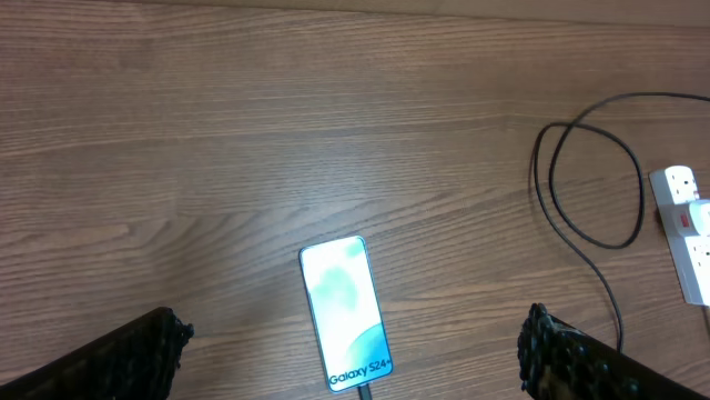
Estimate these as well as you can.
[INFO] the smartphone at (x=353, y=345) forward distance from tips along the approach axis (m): 0.215
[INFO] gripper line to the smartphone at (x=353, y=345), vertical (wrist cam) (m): down by 0.244
